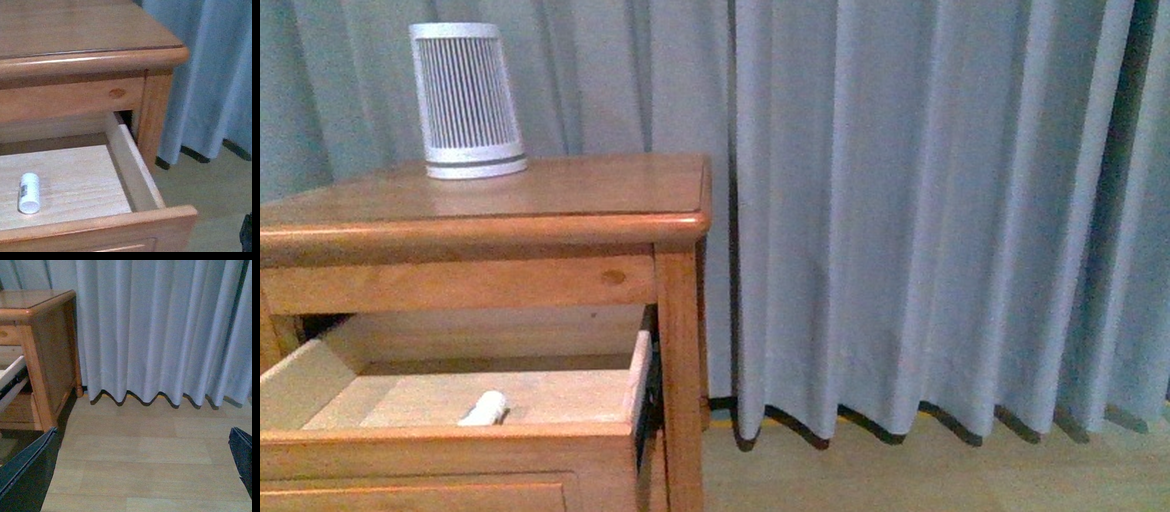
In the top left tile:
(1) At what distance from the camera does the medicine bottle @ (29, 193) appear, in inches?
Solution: about 17 in
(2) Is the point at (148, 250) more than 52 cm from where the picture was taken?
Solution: no
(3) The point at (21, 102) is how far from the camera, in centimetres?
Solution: about 43 cm
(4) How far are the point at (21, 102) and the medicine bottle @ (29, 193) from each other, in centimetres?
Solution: about 12 cm
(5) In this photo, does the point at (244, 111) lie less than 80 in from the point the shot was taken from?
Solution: yes
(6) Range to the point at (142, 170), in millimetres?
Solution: about 446 mm
